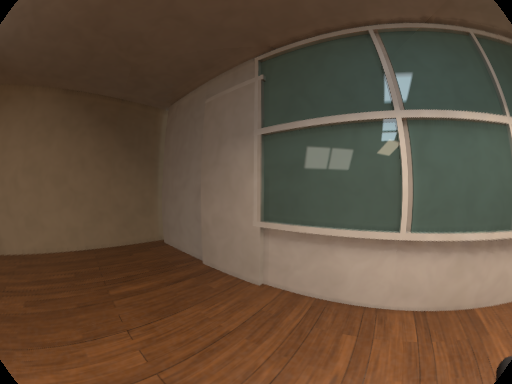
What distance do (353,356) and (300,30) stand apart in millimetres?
3092

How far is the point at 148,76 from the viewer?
2.260 metres

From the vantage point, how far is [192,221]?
284.7 cm

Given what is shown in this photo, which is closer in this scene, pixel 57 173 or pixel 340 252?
pixel 340 252

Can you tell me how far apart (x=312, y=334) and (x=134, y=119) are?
4438mm

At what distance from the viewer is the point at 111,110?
103.02 inches

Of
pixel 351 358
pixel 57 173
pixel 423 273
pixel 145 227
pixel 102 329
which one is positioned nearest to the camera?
pixel 351 358

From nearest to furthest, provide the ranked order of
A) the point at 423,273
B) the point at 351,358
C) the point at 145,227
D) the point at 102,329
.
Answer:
the point at 351,358
the point at 102,329
the point at 423,273
the point at 145,227

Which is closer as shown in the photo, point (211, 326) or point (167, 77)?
point (211, 326)

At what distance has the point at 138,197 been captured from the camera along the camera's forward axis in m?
3.264

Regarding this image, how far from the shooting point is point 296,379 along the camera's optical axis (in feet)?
2.182

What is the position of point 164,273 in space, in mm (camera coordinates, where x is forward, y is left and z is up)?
(2094, 1224, -1091)

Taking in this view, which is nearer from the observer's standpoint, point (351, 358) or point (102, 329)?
point (351, 358)

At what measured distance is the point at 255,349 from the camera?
963 millimetres

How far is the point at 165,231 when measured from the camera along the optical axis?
3.471 m

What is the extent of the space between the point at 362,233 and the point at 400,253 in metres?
0.425

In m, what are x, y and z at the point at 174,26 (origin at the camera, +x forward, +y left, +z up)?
(1.355, 0.933, 1.895)

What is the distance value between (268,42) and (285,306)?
300.6 cm

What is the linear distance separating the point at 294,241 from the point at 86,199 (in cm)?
353.7

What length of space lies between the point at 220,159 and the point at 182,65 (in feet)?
5.311

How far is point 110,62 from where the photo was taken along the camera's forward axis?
63.81 inches

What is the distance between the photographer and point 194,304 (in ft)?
4.921

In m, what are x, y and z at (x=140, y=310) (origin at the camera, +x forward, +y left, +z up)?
(1.220, 1.067, -1.095)
